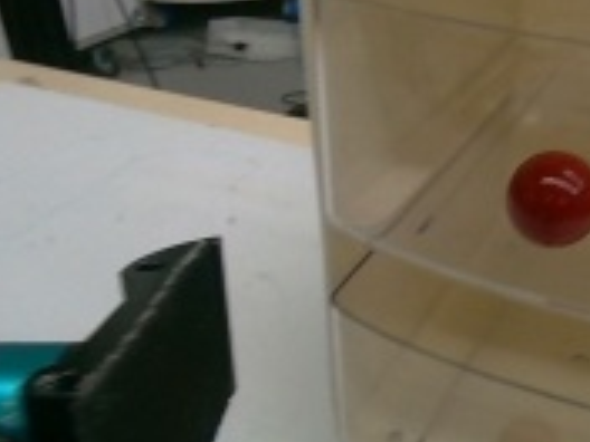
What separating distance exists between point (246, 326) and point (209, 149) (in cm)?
18.0

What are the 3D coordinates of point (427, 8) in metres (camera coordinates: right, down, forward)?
(0.039, -0.062, 0.213)

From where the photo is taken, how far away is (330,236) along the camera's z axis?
0.19m

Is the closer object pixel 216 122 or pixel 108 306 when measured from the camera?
pixel 108 306

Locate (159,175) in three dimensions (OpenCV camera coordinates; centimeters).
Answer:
(-7.6, -2.6, 44.1)

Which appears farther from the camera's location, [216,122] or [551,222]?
[216,122]

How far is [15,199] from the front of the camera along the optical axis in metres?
0.43

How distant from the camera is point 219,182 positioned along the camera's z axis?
16.88 inches

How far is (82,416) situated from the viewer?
0.232 ft

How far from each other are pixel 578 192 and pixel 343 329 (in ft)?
0.29

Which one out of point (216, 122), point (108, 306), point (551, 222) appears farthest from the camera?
point (216, 122)

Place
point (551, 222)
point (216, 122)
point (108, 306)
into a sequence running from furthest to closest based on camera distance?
point (216, 122), point (108, 306), point (551, 222)

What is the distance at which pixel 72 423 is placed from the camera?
71 mm

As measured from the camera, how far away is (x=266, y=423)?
0.27 m

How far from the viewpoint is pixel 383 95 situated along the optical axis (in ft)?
0.64

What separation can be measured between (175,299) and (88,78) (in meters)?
0.54

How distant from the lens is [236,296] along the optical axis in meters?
0.34

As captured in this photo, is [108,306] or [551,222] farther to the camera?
[108,306]

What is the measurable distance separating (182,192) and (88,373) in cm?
35.0

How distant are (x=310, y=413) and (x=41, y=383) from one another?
20.5 centimetres

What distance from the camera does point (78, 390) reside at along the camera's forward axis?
72mm

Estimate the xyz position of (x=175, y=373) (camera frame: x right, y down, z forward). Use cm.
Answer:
(-1.3, 1.8, 8.8)

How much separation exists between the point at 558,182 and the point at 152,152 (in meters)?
0.37
